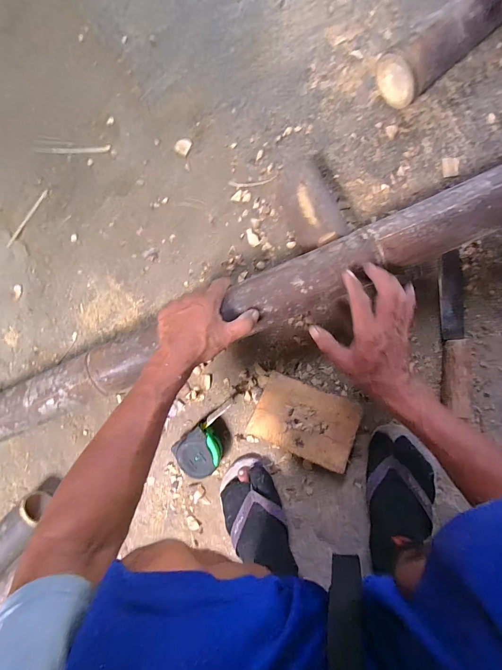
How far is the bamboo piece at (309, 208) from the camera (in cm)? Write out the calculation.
Edges: (288, 160), (326, 243)
Physical size ≈ 14.8 cm
Size in the image = sqrt((326 - 288)^2 + (243 - 160)^2) = 91 px
Focal length ≈ 310 px
Depth = focal length * physical size / size in the image = 310 * 14.8 / 91 = 50.4 cm
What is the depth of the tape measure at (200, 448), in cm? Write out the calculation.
Edges: (178, 467), (219, 438)
Physical size ≈ 8.8 cm
Size in the image = sqrt((219 - 178)^2 + (467 - 438)^2) = 50 px
Depth = focal length * physical size / size in the image = 310 * 8.8 / 50 = 54.6 cm
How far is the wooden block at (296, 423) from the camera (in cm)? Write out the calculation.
Edges: (258, 400), (354, 442)
Physical size ≈ 17.7 cm
Size in the image = sqrt((354 - 258)^2 + (442 - 400)^2) = 105 px
Depth = focal length * physical size / size in the image = 310 * 17.7 / 105 = 52.3 cm
